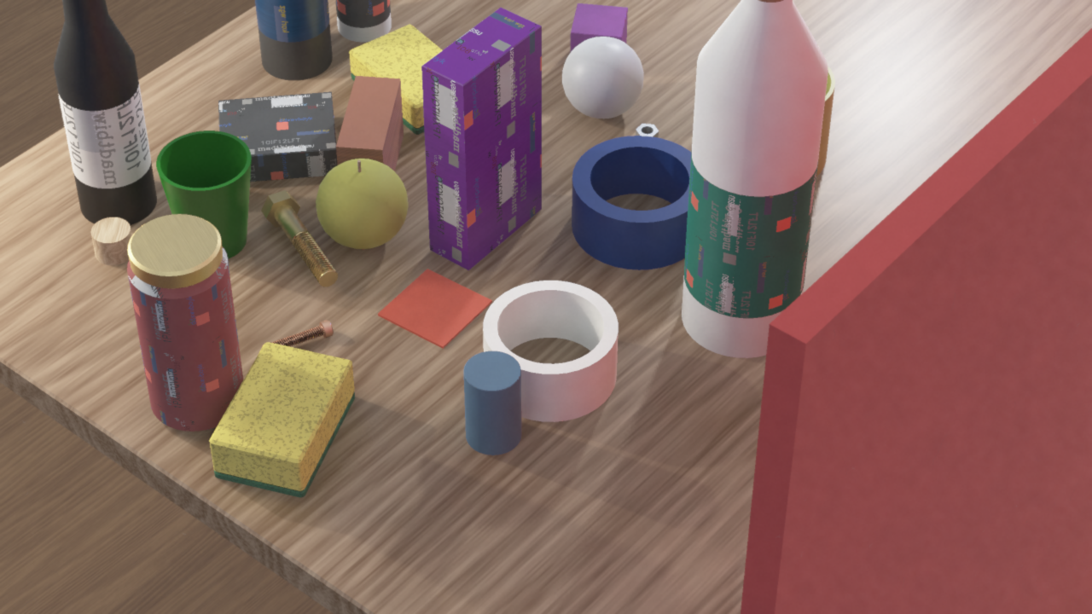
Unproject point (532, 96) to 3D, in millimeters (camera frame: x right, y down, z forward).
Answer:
(-10, -157, 1635)

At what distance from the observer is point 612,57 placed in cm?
176.2

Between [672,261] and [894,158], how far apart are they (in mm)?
224

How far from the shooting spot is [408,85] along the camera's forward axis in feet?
5.868

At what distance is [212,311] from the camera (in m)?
1.474

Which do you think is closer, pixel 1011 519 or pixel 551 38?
pixel 1011 519

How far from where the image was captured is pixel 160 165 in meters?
1.638

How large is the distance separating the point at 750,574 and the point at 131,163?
74.7cm

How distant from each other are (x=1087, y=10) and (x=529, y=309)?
2.096ft

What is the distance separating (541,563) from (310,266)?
12.93 inches

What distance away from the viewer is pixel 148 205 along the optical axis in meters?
1.712

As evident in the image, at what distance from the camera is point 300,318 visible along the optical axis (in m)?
1.632

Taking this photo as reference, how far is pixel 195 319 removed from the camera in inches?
57.84

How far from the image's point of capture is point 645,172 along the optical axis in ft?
5.647

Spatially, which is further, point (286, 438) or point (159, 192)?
point (159, 192)

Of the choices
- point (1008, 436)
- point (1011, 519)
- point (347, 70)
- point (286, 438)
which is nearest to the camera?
point (1008, 436)

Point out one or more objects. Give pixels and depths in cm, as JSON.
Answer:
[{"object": "bolt", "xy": [308, 334], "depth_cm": 160.7}, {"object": "cylinder", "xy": [492, 402], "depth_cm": 149.6}]

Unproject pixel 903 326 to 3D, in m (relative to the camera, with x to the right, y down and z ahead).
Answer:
(0.174, 0.009, 1.068)
